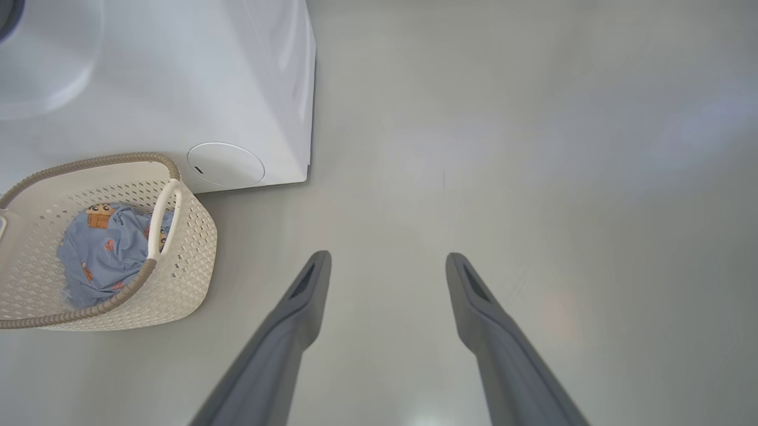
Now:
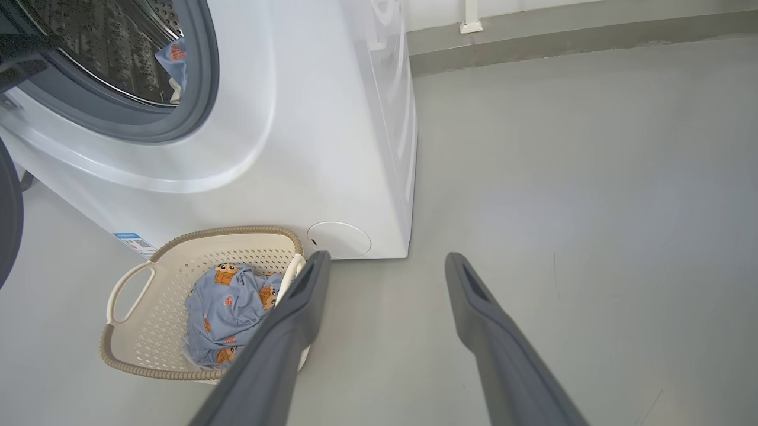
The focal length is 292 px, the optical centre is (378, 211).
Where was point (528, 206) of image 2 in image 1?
[424, 125]
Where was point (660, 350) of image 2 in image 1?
[523, 239]
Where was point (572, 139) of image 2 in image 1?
[467, 60]
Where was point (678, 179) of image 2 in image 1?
[551, 96]
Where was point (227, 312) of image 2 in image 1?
[109, 257]
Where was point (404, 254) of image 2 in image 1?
[302, 178]
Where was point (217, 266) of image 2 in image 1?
[88, 208]
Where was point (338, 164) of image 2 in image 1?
[201, 69]
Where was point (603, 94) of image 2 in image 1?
[498, 16]
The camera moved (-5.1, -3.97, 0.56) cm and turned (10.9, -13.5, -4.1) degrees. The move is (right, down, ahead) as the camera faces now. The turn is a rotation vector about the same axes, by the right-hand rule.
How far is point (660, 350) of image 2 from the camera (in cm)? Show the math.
In image 1: (523, 239)
Lens distortion: too large to triangulate
Estimated depth ≈ 35.1 cm
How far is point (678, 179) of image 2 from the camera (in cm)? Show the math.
In image 1: (551, 96)
Lens distortion: too large to triangulate
Estimated depth ≈ 50.3 cm
